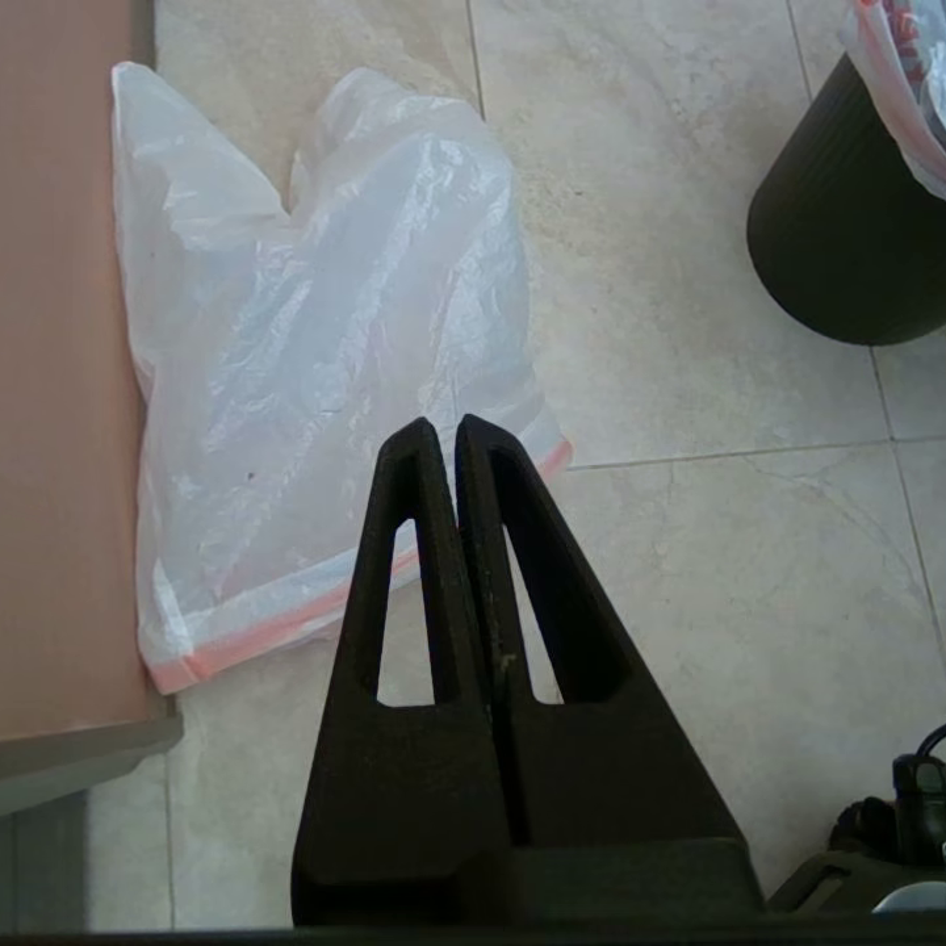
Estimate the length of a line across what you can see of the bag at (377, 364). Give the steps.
Actual span ≈ 26.9 cm
Edge pixels: (139, 378), (526, 356)
Span in the image = √((526 − 139)² + (378 − 356)²) = 388 px
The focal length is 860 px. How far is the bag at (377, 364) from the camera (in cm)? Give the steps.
Distance = focal length × actual span / span in the image = 860 × 26.9 / 388 = 59.6 cm
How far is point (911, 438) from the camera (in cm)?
71.2
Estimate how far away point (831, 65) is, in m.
0.812
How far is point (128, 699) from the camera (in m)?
0.543
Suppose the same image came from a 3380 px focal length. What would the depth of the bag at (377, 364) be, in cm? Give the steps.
Distance = focal length × actual span / span in the image = 3380 × 26.9 / 388 = 234.3 cm
